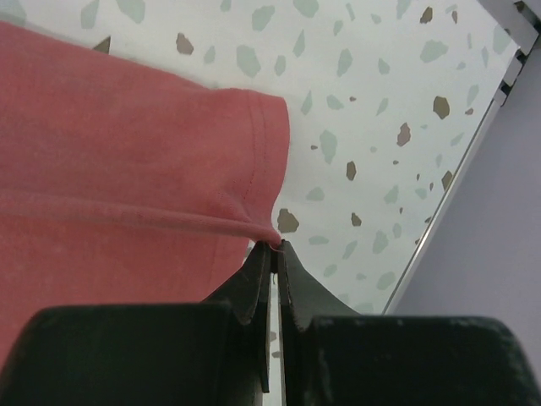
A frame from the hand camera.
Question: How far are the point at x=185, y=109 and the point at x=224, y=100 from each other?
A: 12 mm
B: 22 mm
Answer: B

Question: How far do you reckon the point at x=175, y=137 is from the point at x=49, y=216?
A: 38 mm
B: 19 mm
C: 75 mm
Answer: C

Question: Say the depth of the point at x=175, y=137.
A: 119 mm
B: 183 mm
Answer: B

